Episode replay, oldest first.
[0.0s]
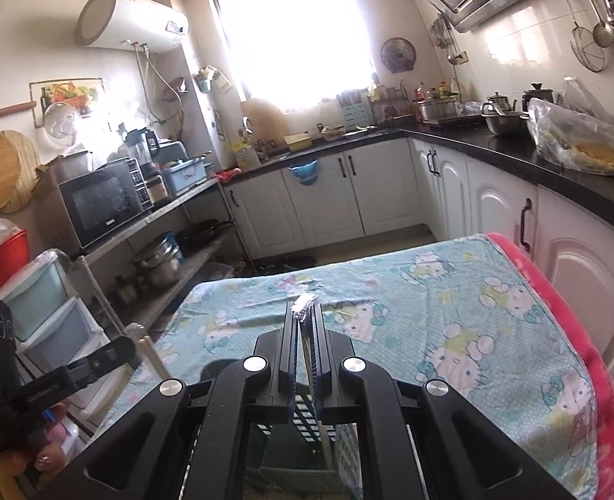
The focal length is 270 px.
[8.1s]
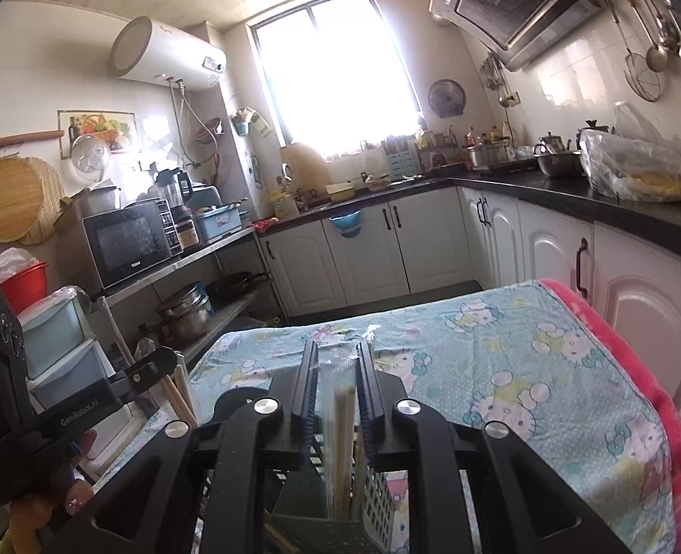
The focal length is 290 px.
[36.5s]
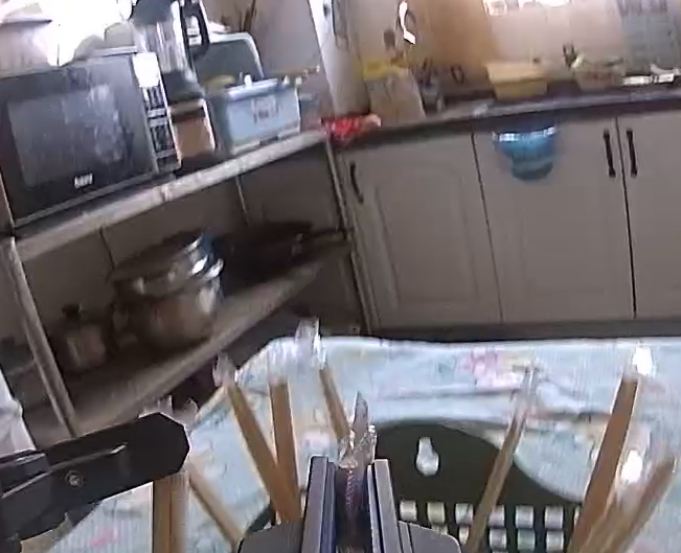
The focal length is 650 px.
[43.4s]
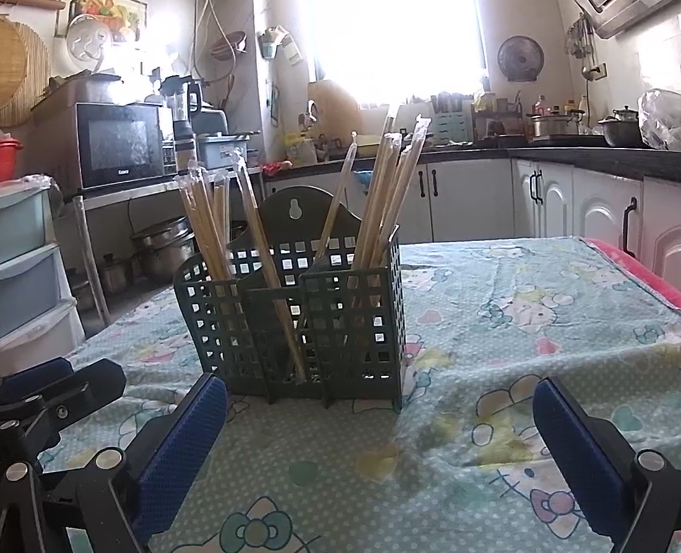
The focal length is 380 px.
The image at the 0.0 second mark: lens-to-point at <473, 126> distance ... 0.9 meters.
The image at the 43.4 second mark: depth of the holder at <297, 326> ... 0.3 meters.
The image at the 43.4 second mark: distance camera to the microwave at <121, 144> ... 1.0 meters.
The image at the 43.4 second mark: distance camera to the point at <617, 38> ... 1.1 meters.
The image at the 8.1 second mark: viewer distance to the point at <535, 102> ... 1.1 meters.
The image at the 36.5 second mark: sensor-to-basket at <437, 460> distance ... 0.3 meters.
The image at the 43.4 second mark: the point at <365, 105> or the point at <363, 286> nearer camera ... The point at <363, 286>.
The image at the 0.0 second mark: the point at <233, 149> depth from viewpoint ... 2.1 meters.
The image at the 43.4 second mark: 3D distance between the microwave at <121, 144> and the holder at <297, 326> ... 1.1 meters.
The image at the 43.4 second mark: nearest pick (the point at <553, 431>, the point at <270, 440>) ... The point at <553, 431>.
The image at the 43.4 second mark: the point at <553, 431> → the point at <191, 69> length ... 2.3 meters.
